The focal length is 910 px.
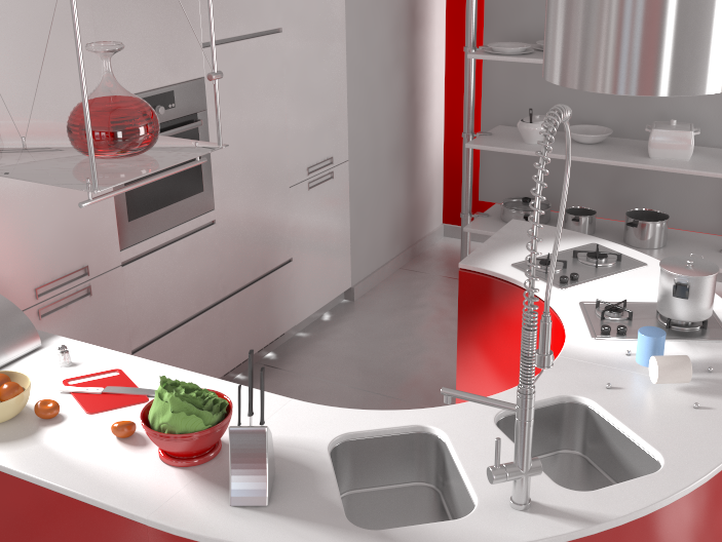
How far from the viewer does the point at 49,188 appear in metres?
3.26

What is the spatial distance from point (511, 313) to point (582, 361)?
70 cm

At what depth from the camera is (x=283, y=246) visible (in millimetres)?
4673

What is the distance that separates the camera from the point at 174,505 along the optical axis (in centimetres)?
216

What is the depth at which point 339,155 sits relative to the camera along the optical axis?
501 cm

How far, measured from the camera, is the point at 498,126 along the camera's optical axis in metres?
5.57

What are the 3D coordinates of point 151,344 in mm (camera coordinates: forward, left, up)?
(3897, 883, -309)

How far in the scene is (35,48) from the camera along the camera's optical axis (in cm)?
310

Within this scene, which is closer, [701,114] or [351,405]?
[351,405]

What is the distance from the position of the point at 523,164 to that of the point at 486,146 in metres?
0.63

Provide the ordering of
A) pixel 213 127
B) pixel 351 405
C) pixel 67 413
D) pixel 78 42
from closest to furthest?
pixel 78 42
pixel 67 413
pixel 213 127
pixel 351 405

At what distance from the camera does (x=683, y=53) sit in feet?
8.71

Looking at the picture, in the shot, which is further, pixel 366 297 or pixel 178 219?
pixel 366 297

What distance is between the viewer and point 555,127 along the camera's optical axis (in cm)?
183

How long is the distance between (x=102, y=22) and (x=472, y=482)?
7.16 ft

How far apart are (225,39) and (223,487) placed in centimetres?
236

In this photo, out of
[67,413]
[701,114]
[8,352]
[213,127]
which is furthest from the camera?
[701,114]

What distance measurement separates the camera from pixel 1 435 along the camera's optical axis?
246 cm

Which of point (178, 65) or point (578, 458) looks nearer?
point (578, 458)

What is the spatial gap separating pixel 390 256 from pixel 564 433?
324cm

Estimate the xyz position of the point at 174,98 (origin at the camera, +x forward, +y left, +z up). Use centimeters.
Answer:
(375, 77, 71)

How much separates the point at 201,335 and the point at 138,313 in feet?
1.52

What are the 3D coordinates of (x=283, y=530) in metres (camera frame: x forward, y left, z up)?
(2.07, 0.17, -0.58)
